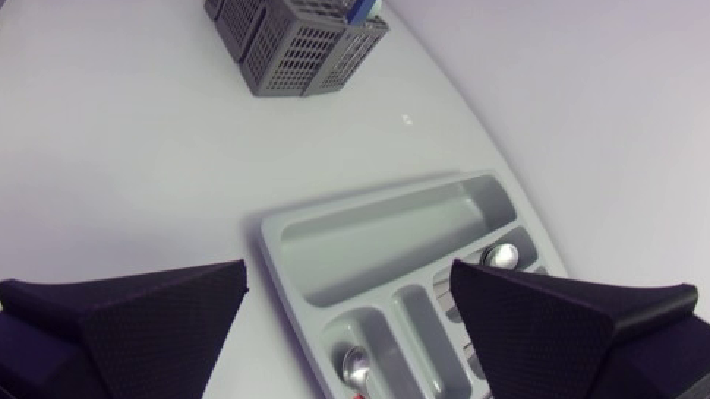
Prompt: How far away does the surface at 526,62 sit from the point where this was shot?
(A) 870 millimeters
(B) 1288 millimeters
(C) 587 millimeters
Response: C

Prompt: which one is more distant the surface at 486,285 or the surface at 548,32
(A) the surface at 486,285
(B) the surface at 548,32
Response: B

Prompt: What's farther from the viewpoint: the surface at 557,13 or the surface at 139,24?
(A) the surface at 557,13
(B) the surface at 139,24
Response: A

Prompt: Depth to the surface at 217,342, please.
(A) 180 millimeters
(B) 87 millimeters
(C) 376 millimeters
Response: B

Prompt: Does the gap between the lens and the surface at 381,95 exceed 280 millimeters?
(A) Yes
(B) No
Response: A

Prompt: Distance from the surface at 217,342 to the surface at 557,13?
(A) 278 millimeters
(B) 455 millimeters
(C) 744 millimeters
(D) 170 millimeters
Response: C

